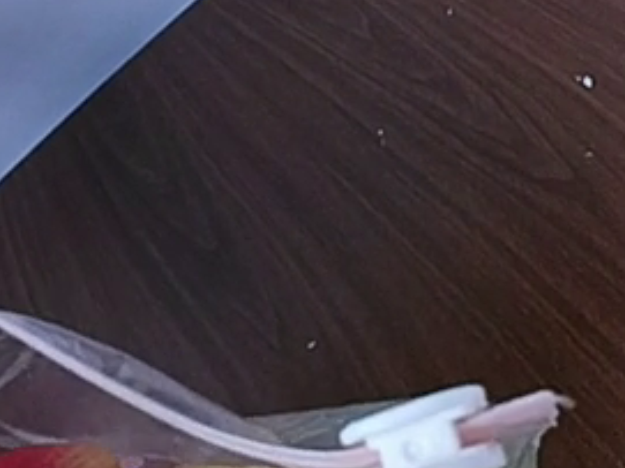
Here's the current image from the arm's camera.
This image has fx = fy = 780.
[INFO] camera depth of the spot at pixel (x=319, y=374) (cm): 45.4
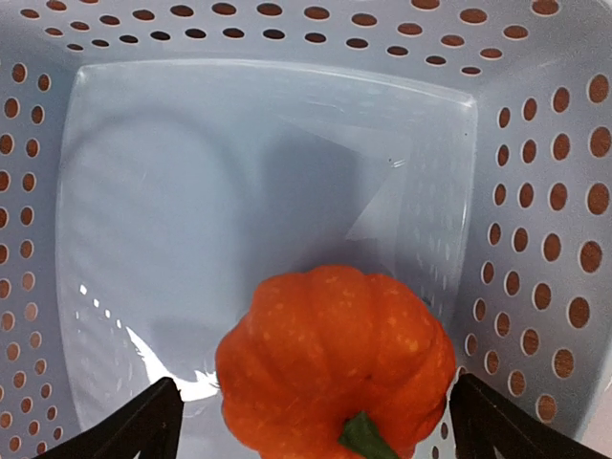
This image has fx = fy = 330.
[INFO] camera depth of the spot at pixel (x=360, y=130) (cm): 12.6
